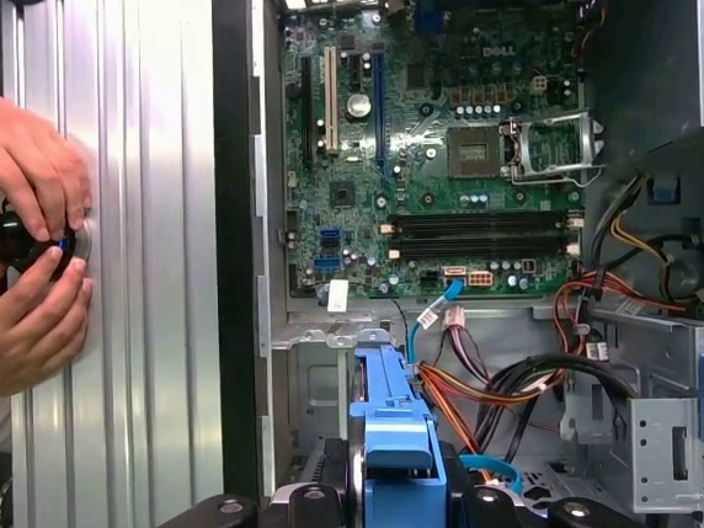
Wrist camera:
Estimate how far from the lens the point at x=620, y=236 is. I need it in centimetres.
35.9
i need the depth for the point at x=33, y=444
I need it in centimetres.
44.9
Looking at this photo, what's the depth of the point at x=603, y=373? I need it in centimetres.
31.5
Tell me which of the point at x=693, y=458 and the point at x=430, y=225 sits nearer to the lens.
point at x=693, y=458
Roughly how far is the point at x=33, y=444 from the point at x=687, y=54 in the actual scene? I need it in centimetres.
58.9
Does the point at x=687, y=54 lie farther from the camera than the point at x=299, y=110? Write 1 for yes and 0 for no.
0
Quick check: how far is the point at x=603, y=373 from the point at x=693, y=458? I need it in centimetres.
7.3
